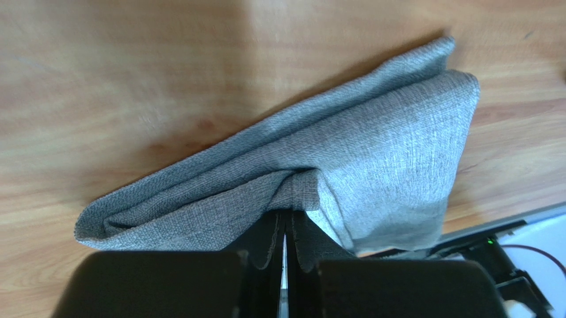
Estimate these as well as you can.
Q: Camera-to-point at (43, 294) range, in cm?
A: 17.8 centimeters
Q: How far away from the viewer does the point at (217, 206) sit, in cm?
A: 11.3 centimeters
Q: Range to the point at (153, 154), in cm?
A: 10.2 centimeters
